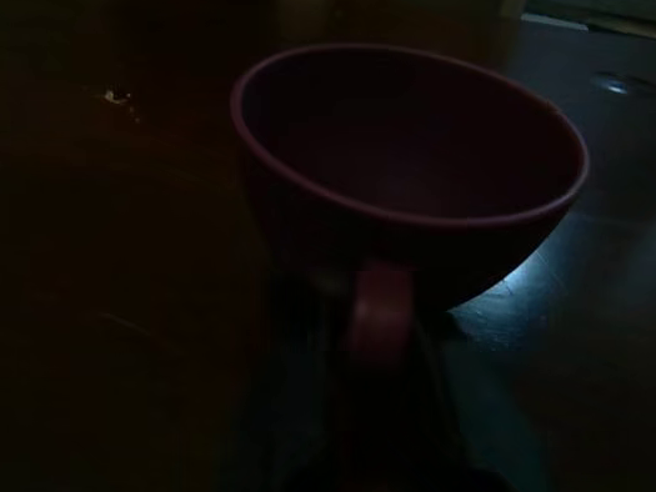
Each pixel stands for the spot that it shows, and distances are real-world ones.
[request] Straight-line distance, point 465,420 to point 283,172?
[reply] 5.4 centimeters
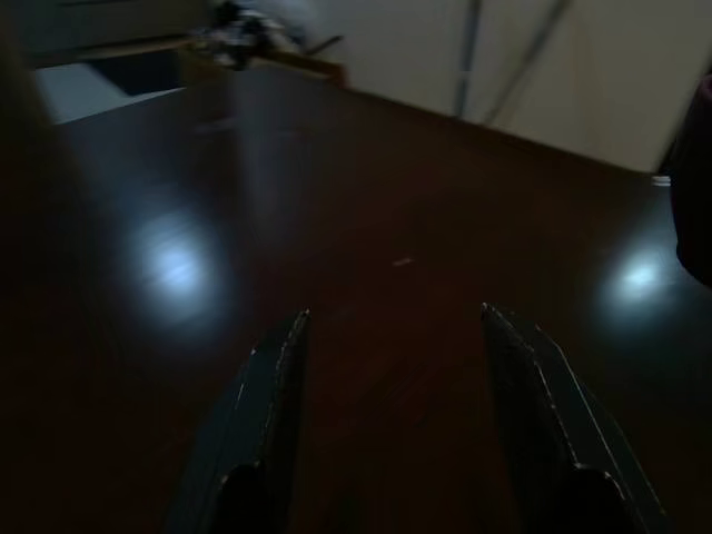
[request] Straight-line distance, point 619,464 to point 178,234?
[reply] 31.6 centimeters
